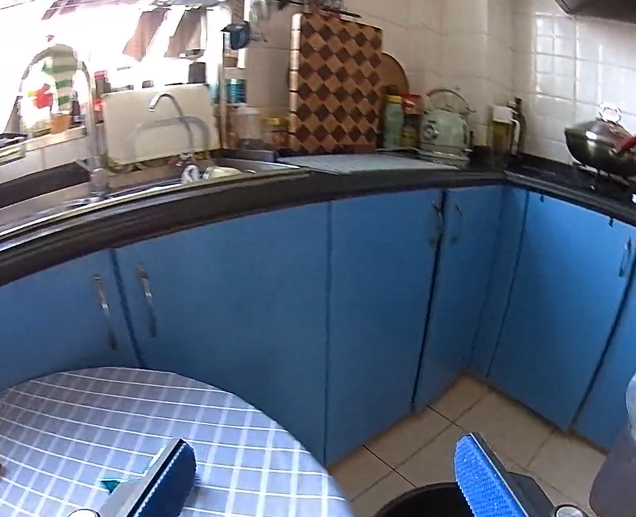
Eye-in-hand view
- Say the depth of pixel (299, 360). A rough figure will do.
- 29in
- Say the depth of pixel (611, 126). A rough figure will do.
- 37in
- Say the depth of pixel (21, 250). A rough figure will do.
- 15in
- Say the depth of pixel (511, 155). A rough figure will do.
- 57in
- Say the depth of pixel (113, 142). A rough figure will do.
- 32in
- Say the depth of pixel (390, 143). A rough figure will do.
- 56in
